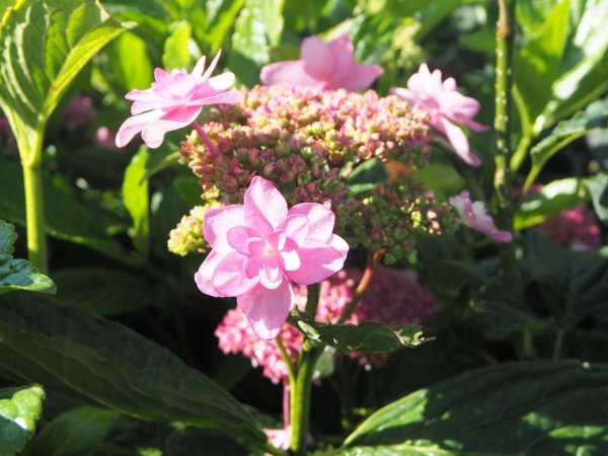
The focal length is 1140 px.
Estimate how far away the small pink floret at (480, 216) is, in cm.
40.8
